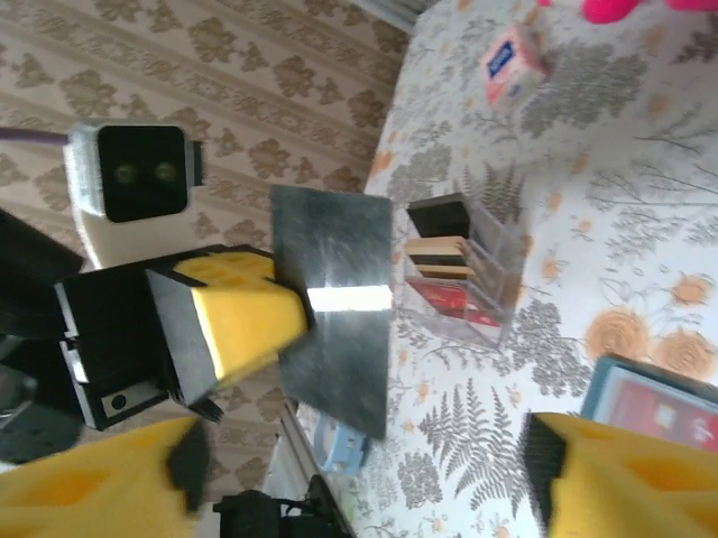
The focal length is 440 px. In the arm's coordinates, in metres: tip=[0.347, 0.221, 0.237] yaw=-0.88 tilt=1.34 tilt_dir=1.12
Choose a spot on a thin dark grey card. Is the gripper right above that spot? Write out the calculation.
Thin dark grey card: at (332, 302)
Spot straight below the gripper: right of the picture
Gap right in the picture ≈ -0.031 m
Gap up in the picture ≈ 0.053 m
Picture right, in the arm's axes = (cos(yaw), sin(yaw)) = (cos(-0.88), sin(-0.88)) = (0.637, -0.771)
Picture up, in the arm's axes = (-sin(yaw), cos(yaw)) = (0.771, 0.637)
Move = gap right × picture right + gap up × picture up = -0.031 × (0.637, -0.771) + 0.053 × (0.771, 0.637) = (0.021, 0.058) m
Target = tip + move = (0.347, 0.221) + (0.021, 0.058) = (0.368, 0.279) m
Distance to move = √(0.021² + 0.058²) = 0.062 m
Lined up (within 0.02 m)? 0.062 ≥ 0.02, so no
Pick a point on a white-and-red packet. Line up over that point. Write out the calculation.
White-and-red packet: at (509, 62)
Spot straight below the gripper: right of the picture
Gap right in the picture ≈ -0.032 m
Gap up in the picture ≈ 0.374 m
Picture right, in the arm's axes = (cos(yaw), sin(yaw)) = (cos(-0.88), sin(-0.88)) = (0.637, -0.771)
Picture up, in the arm's axes = (-sin(yaw), cos(yaw)) = (0.771, 0.637)
Move = gap right × picture right + gap up × picture up = -0.032 × (0.637, -0.771) + 0.374 × (0.771, 0.637) = (0.268, 0.263) m
Target = tip + move = (0.347, 0.221) + (0.268, 0.263) = (0.615, 0.484) m
Distance to move = √(0.268² + 0.263²) = 0.375 m
Lined up before the move (within 0.02 m)? 0.375 ≥ 0.02, so no
